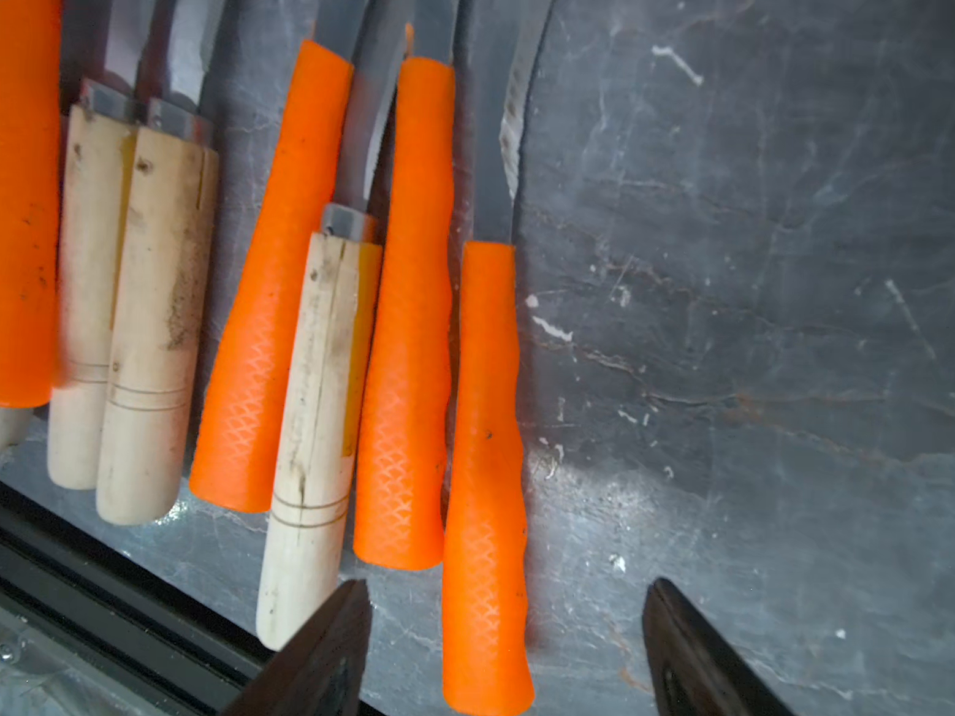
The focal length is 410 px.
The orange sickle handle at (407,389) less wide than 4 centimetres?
yes
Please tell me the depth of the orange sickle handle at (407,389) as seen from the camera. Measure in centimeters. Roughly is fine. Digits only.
13
